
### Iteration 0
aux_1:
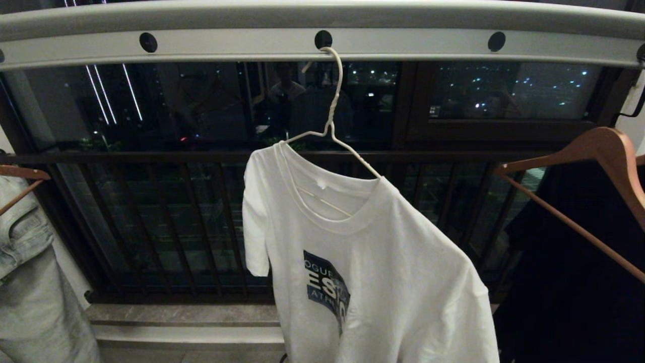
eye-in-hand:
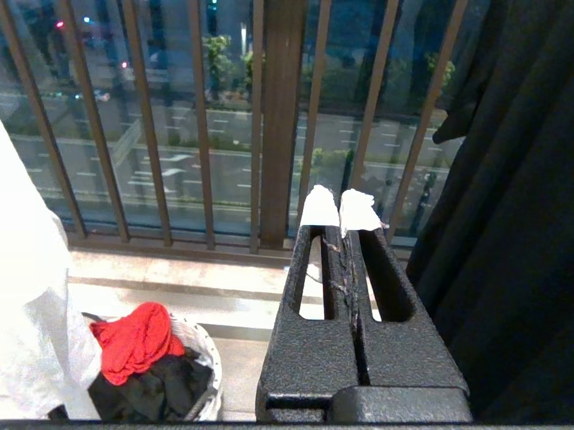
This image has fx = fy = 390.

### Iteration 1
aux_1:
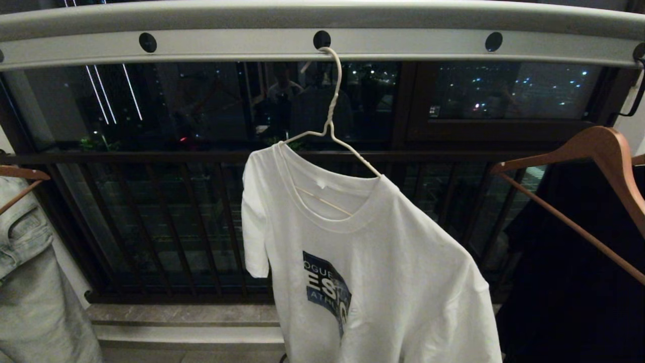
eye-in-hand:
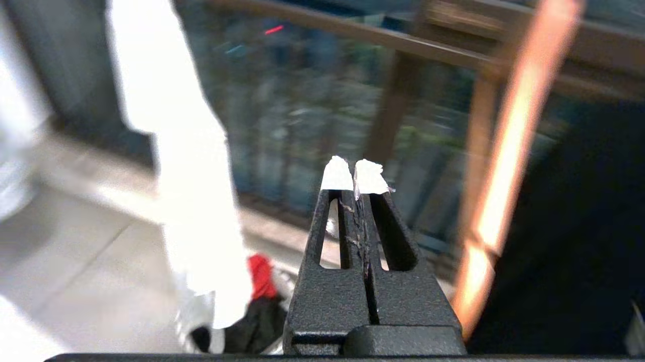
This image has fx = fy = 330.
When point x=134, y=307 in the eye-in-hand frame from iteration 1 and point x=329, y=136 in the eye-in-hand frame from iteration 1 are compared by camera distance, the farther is point x=134, y=307 in the eye-in-hand frame from iteration 1.
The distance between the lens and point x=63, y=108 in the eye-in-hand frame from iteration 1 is 141.9cm.

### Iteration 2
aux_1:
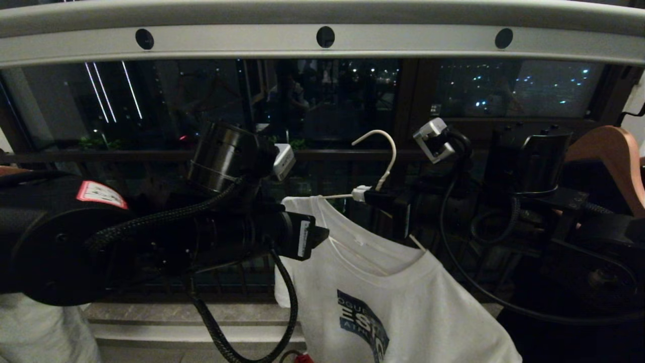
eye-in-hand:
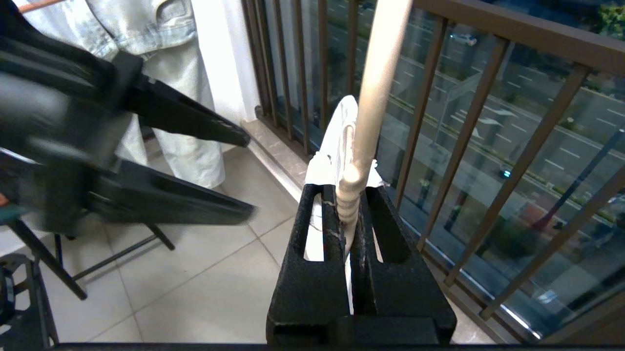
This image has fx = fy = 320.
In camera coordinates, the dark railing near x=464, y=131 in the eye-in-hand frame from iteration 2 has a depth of 67.4cm.
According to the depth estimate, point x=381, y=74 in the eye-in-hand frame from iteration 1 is 84.2cm from the camera.
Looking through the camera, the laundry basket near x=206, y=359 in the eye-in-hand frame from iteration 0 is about 86.8cm away.
